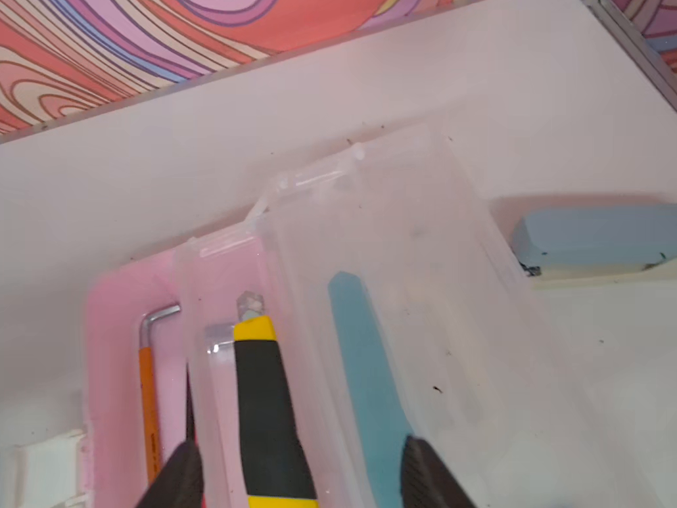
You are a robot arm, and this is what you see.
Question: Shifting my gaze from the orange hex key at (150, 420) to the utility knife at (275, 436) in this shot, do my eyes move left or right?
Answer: Right

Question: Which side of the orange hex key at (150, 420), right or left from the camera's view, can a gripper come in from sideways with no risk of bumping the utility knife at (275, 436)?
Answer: Left

